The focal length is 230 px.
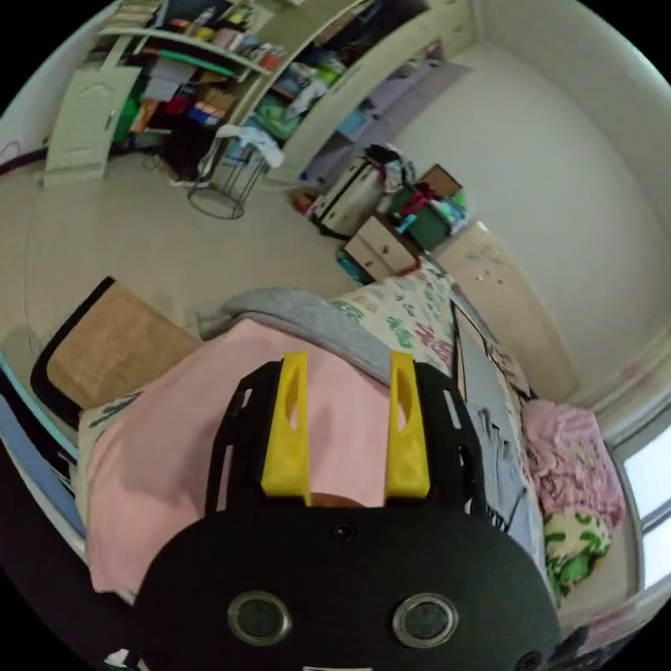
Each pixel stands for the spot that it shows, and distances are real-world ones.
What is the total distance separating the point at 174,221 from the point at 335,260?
1718mm

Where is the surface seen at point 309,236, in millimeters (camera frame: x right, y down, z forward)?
(-313, -1151, 2600)

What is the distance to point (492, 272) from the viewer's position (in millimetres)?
2534

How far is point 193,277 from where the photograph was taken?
1.325m

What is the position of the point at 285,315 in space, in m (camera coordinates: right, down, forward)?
(-0.087, -0.034, 0.398)

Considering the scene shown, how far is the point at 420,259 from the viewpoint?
223.7 cm

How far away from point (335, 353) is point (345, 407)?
10.4 cm

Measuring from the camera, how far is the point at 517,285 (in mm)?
2429

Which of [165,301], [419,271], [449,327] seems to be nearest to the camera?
[165,301]

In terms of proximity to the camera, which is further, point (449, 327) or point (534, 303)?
point (534, 303)

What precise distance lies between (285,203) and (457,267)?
94.46 inches

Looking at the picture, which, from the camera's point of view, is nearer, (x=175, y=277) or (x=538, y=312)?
(x=175, y=277)

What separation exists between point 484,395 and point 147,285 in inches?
81.32

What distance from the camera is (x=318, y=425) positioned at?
0.288 meters

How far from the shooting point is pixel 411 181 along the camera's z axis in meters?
2.489

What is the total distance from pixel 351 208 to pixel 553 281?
111.31 inches

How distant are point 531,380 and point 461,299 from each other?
5.302 feet

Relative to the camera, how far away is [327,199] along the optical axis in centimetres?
266.7

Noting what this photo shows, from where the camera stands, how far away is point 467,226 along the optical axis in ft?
8.344

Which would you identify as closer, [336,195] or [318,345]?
[318,345]

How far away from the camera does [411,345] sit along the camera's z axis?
90.7cm

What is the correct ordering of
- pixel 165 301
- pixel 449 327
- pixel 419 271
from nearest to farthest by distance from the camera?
pixel 165 301 → pixel 449 327 → pixel 419 271

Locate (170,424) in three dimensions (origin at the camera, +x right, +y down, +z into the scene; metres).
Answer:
(-0.175, 0.090, 0.200)
